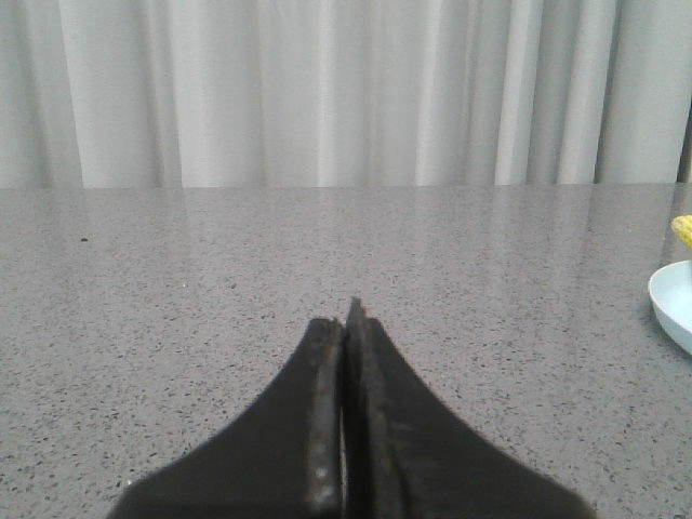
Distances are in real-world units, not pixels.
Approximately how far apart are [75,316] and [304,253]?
189mm

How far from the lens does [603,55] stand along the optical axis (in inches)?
26.80

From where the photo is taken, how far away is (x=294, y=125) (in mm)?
701

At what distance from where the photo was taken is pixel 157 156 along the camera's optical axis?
0.71 m

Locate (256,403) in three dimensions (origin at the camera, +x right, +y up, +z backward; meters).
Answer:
(-0.014, -0.026, -0.082)

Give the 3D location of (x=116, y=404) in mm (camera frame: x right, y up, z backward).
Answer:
(-117, -86, -272)

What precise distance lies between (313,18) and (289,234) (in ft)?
0.96

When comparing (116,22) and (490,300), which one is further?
(116,22)

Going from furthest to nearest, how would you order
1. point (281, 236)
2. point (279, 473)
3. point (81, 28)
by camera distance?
point (81, 28)
point (281, 236)
point (279, 473)

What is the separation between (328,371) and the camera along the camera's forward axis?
9.2cm

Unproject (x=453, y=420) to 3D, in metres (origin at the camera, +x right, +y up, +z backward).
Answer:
(0.016, -0.027, -0.078)

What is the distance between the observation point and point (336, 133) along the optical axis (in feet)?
2.29

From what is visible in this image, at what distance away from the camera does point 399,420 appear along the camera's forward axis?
0.08 metres

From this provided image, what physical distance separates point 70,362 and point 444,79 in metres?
0.54

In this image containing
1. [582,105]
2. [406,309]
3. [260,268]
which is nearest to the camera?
[406,309]

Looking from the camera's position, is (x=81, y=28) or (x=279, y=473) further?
(x=81, y=28)

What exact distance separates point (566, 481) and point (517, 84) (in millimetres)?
560

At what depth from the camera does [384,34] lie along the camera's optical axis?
669mm

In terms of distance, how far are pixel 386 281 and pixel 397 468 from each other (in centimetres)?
35.0

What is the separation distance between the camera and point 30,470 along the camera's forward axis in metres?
0.23

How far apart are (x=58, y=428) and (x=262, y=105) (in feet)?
1.69

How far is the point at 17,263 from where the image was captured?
0.46 metres

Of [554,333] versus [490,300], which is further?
[490,300]
